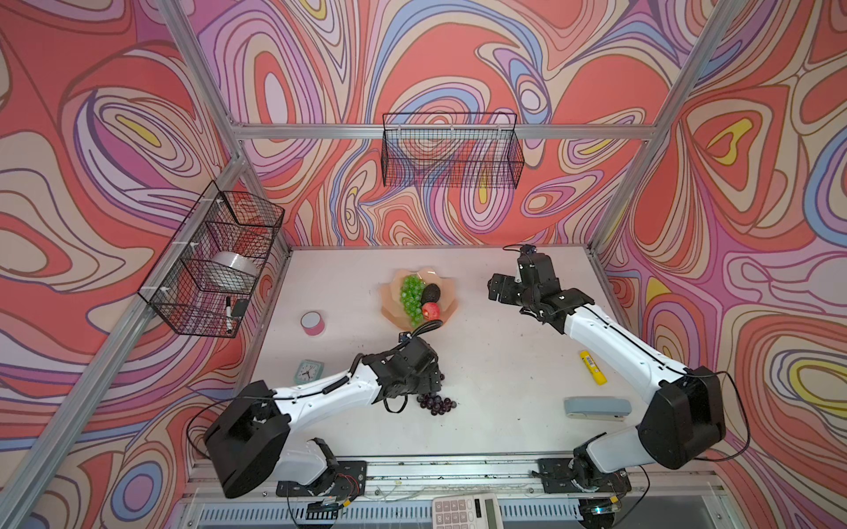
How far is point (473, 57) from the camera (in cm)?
81.2
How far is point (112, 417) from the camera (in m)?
0.578
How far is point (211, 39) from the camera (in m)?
0.755
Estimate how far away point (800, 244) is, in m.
0.581
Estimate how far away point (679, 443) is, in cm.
42.6
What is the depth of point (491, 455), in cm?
79.5
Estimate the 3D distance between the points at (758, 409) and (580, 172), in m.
0.753
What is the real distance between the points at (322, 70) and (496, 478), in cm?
109.4
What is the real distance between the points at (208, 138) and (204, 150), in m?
0.045
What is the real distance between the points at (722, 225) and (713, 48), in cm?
42.1
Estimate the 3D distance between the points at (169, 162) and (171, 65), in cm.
22.0
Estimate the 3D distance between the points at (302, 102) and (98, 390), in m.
0.774
